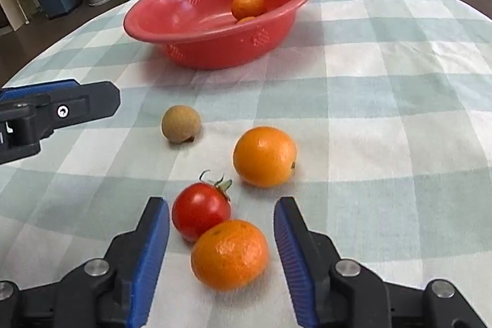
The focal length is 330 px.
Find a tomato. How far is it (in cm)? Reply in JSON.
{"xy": [200, 212], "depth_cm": 16.8}
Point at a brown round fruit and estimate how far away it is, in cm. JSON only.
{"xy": [182, 123], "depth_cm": 23.4}
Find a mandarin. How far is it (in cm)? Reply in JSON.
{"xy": [230, 254], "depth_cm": 14.0}
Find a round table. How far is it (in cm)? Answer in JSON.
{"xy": [461, 125], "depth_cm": 18.6}
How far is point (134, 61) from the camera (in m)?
0.367
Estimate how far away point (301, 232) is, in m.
0.097
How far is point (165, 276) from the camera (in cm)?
16.8
